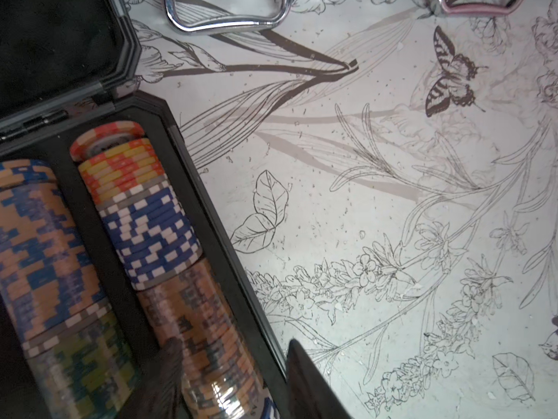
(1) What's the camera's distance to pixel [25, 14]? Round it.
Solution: That's 11 centimeters.
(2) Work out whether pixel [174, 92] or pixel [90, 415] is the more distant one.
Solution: Pixel [174, 92].
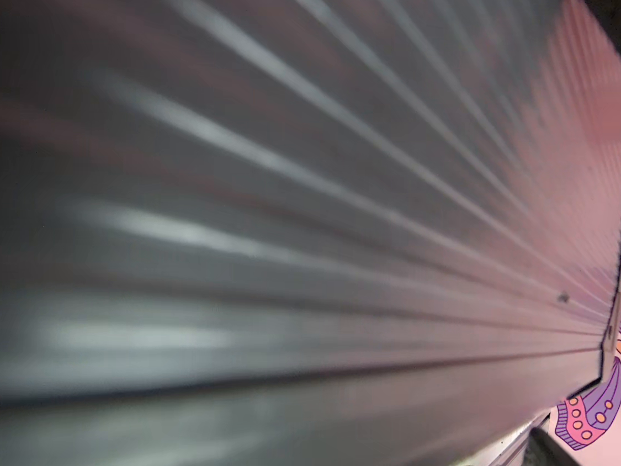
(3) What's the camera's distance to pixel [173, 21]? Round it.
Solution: That's 4 centimeters.
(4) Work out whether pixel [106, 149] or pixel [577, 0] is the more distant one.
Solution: Pixel [577, 0].
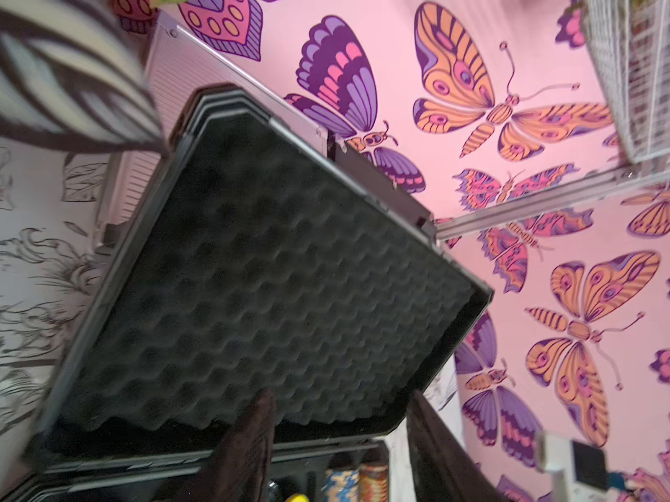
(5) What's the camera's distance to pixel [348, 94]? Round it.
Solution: That's 38 centimeters.
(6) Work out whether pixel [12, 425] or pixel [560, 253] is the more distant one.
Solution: Pixel [560, 253].
